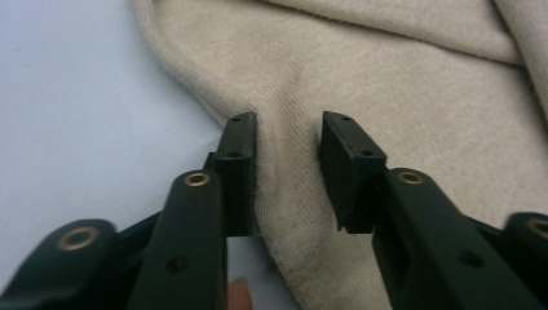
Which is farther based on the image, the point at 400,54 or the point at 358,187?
the point at 400,54

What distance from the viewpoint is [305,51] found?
120 mm

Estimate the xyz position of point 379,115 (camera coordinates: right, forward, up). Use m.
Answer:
(0.041, 0.109, 0.015)

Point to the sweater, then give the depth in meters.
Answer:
(388,78), 0.117 meters

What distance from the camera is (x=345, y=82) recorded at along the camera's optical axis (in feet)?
0.379

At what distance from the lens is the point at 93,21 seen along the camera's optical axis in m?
0.136

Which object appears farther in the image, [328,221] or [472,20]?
[472,20]

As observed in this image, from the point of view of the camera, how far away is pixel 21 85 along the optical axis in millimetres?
117

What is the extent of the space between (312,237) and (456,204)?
0.051 meters

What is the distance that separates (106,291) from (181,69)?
3.43 inches

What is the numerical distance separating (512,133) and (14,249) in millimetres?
180

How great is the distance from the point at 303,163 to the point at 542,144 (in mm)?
95

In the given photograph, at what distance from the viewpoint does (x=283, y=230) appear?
3.35 inches

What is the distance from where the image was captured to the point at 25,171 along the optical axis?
0.101 meters

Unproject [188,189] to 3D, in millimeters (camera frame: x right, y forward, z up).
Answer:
(-21, 67, -8)

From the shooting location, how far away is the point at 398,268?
0.064m

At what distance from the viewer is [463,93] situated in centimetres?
11.5

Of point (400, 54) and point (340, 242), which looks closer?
point (340, 242)
